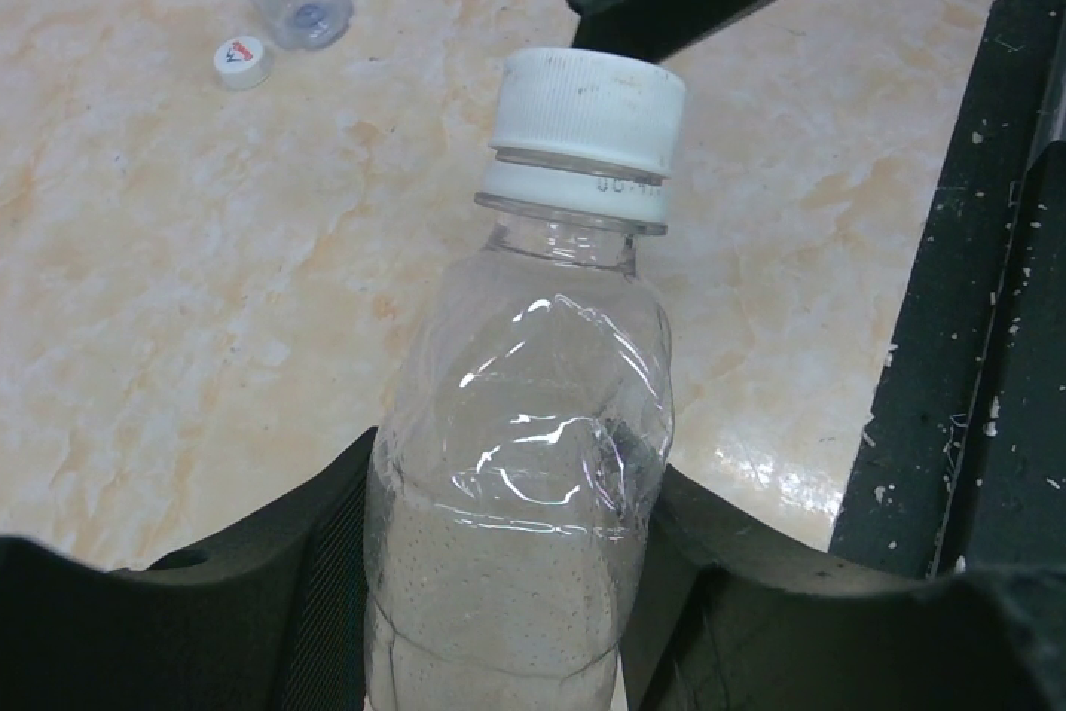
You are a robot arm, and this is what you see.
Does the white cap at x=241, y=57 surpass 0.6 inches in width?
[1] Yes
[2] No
[1] Yes
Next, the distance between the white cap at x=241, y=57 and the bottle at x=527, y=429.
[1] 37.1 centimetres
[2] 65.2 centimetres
[1] 37.1 centimetres
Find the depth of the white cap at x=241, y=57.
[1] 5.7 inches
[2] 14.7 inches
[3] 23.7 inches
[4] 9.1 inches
[2] 14.7 inches
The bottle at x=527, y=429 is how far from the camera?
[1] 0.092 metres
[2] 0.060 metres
[1] 0.092 metres
